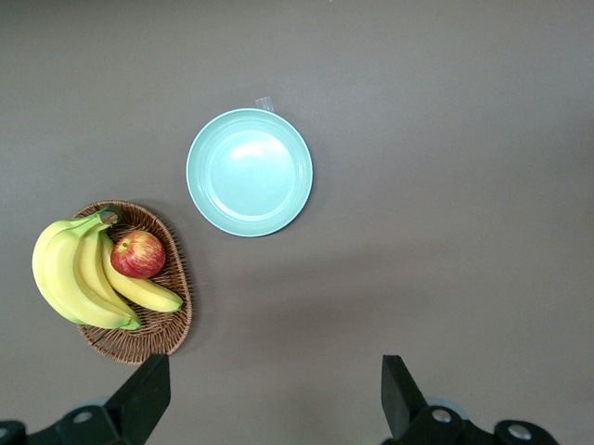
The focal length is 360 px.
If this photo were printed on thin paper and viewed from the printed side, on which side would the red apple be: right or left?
Left.
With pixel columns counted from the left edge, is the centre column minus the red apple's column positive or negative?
Positive.
